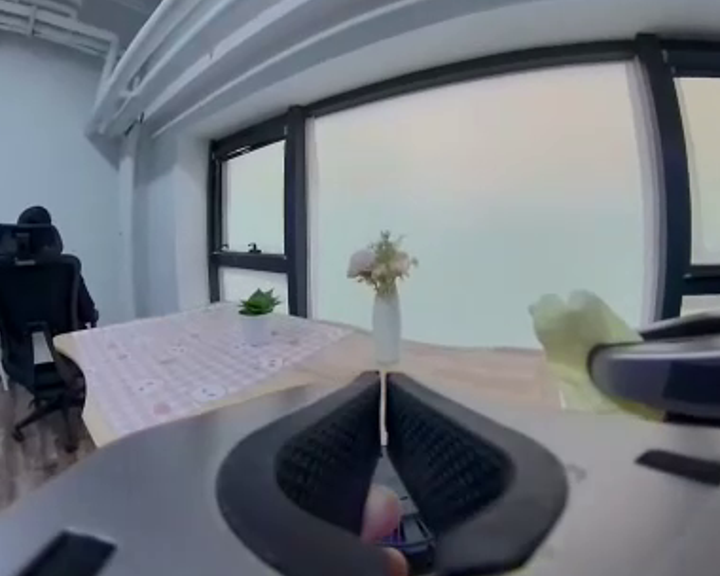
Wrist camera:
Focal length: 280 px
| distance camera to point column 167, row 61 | 111cm |
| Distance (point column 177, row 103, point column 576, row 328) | 249cm |
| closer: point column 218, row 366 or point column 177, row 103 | point column 218, row 366 |
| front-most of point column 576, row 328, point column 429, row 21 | point column 576, row 328 |
